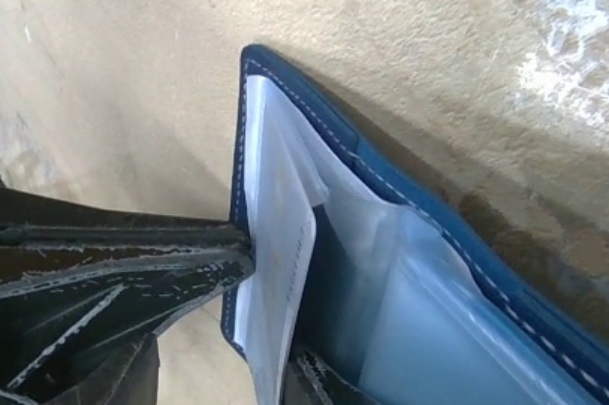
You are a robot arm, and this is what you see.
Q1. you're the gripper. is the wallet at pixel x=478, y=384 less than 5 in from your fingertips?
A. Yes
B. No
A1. A.

